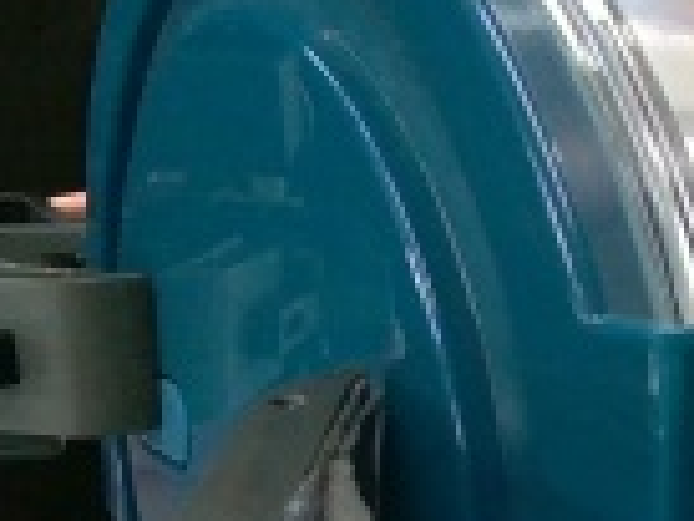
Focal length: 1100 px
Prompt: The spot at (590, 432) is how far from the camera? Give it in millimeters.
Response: 73mm.

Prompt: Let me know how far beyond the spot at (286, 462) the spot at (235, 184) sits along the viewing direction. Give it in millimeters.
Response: 69mm.

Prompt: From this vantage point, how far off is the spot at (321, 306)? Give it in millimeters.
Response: 119mm.

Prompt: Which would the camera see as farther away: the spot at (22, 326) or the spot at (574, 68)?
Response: The spot at (22, 326).

